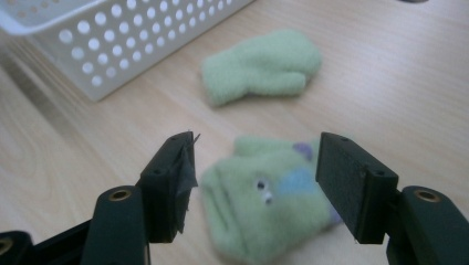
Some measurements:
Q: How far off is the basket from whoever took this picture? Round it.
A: 21 centimetres
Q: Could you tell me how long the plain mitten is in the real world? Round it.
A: 11 centimetres
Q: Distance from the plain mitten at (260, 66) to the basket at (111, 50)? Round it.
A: 13 centimetres
